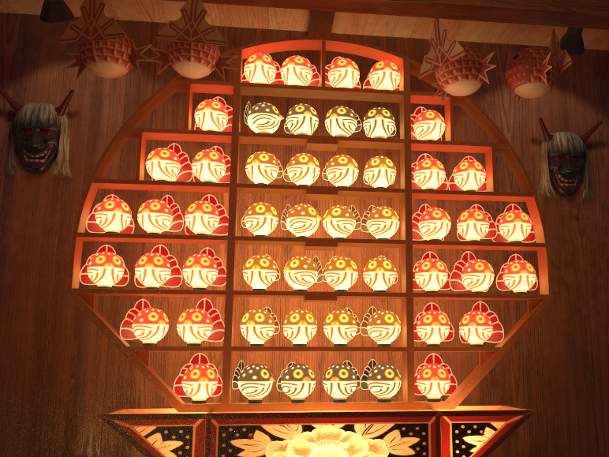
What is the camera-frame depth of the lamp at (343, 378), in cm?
281.5
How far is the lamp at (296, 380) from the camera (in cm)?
279.1
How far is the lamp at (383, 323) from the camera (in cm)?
288.1
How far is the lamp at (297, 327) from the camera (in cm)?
283.1
